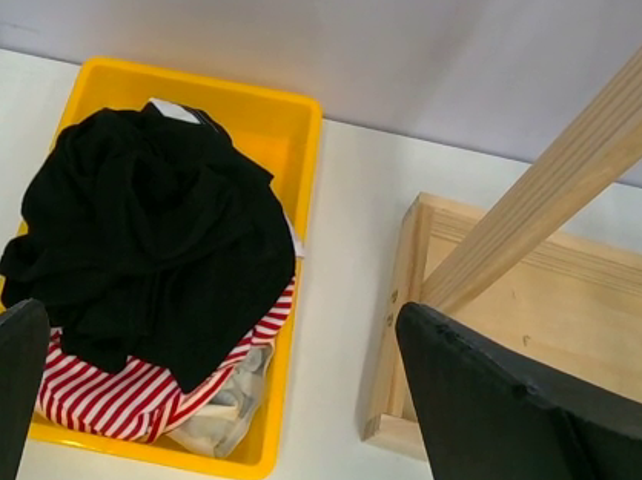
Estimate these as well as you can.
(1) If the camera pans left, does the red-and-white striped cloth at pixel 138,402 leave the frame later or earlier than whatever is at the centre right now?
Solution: later
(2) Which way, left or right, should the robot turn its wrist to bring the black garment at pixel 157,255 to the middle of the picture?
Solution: left
